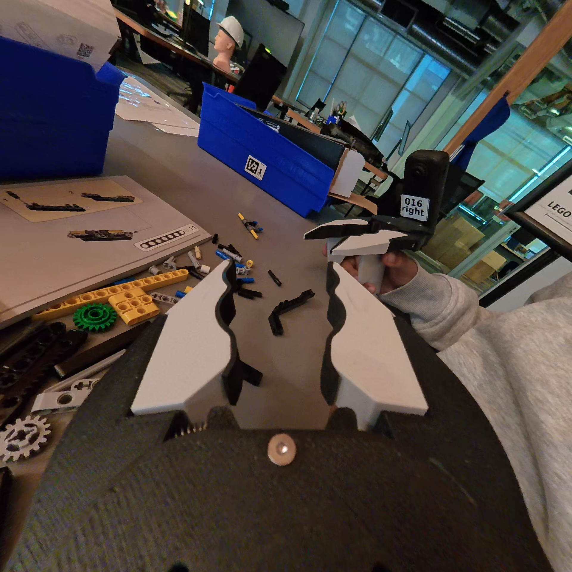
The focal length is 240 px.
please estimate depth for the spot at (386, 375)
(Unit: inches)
That's 2.8 in.
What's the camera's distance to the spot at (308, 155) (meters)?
0.416 m.
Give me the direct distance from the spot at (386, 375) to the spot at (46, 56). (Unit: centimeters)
Around 29.0 cm, point to point.
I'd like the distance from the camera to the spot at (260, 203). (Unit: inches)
Maybe 17.1 in.
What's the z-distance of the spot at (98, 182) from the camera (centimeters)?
I'd estimate 25.2 cm.
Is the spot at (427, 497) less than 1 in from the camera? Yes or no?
No
